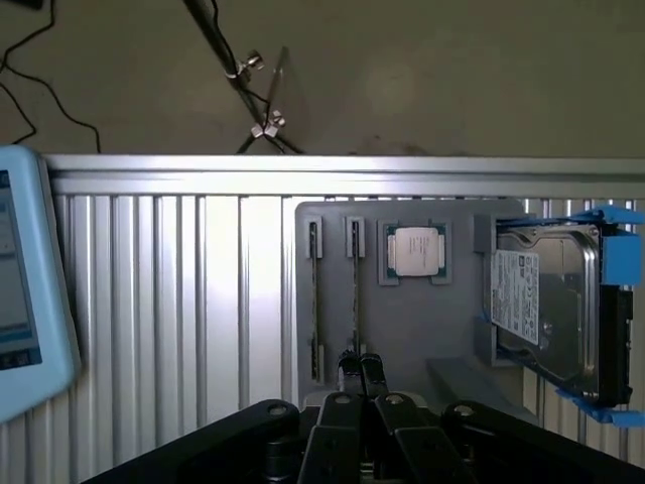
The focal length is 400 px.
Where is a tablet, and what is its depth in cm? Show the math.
Position in the image: (25, 281)
Endpoints: (40, 157), (40, 403)
Apparent span = 403 - 157 = 246 px
Real span ~ 20.4 cm
Distance from the camera = focal length * real span / apparent span = 400 * 20.4 / 246 = 33.2 cm
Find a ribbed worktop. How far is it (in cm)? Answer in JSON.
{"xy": [180, 303], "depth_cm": 36.4}
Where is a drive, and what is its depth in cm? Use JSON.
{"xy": [544, 303], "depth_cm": 25.2}
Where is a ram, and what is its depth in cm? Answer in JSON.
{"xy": [354, 288], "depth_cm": 35.1}
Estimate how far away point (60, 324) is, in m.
0.325
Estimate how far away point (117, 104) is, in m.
1.208
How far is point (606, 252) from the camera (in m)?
0.204
